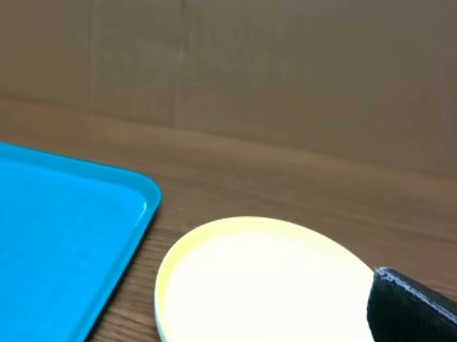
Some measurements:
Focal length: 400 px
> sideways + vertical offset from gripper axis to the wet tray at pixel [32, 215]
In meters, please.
Move the gripper 0.149 m to the left and 0.169 m down.
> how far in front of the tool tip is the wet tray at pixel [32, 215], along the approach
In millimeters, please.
270 mm.
